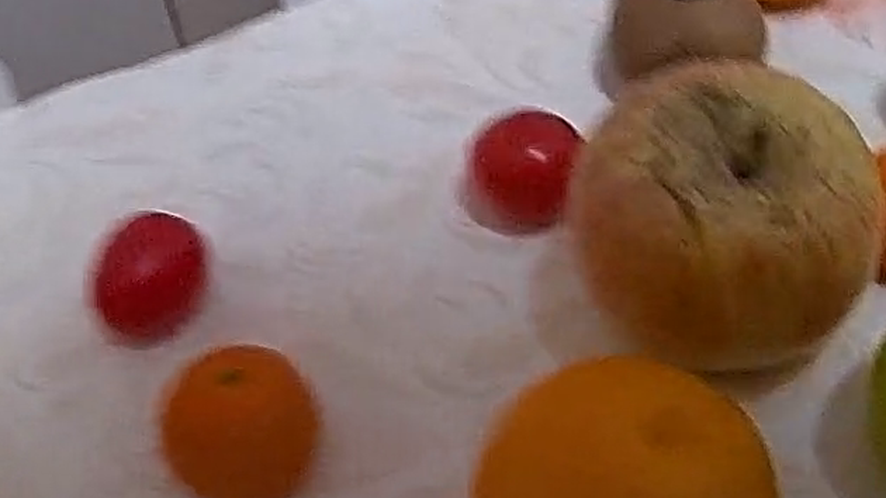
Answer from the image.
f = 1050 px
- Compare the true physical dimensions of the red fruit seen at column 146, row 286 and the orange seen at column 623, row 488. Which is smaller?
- The red fruit.
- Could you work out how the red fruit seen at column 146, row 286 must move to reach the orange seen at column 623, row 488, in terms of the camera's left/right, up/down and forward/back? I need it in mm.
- 110 mm to the right, 35 mm down and 82 mm back.
